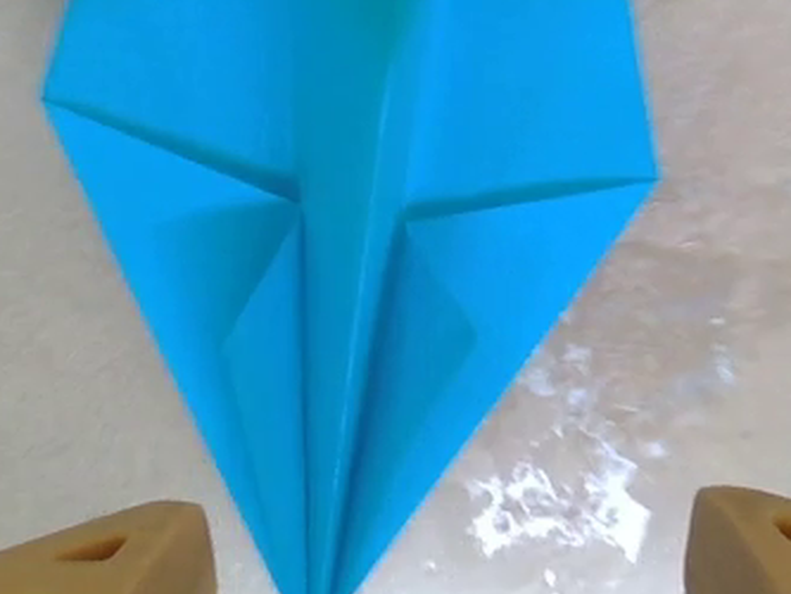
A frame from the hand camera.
Say whether the paper plane is less than 7.5 centimeters from the pincer tips. True or false? false
